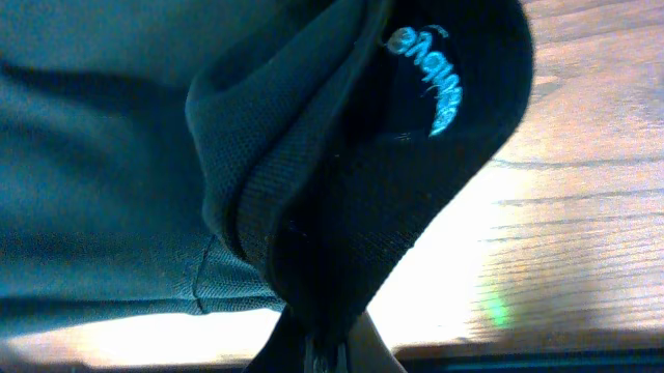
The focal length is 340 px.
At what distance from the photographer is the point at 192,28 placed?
177 millimetres

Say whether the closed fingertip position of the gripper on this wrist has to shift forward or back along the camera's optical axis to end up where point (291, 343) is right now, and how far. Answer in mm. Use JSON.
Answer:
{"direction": "back", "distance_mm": 33}

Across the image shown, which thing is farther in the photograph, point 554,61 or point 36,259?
point 36,259

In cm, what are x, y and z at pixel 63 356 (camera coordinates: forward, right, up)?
(33.5, -26.6, -17.3)

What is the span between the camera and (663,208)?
0.632 ft

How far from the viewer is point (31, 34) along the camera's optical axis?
0.187m

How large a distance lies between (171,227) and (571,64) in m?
0.252

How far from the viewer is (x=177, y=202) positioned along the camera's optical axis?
0.731 feet

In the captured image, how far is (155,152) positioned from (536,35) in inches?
8.79

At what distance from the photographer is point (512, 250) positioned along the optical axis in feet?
0.713

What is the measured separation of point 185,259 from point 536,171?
9.08 inches

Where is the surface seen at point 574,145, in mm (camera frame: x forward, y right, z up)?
(183, 134, 22)

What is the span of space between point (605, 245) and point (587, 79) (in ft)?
0.353

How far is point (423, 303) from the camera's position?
24.6cm

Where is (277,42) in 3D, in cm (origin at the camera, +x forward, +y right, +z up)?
(16.9, -2.6, 7.2)

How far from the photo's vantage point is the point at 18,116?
20.9 cm

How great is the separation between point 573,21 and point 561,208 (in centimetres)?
10.4

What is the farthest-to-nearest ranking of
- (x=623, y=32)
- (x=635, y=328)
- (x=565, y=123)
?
(x=635, y=328) → (x=565, y=123) → (x=623, y=32)

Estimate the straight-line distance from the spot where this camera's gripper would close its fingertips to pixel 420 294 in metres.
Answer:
0.168

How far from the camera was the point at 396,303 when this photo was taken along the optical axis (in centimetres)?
24.9

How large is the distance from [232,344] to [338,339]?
10.64 inches

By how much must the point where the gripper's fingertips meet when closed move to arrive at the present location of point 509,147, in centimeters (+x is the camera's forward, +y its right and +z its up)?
(9.3, 10.1, 5.6)

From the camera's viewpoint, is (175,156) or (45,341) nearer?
(175,156)

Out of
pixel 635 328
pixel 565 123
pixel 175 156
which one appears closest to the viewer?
pixel 565 123

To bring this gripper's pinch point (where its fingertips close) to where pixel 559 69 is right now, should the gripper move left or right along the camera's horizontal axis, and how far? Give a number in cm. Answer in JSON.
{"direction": "right", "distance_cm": 11.6}

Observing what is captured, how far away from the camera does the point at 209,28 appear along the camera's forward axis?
176mm

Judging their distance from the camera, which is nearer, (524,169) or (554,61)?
(554,61)
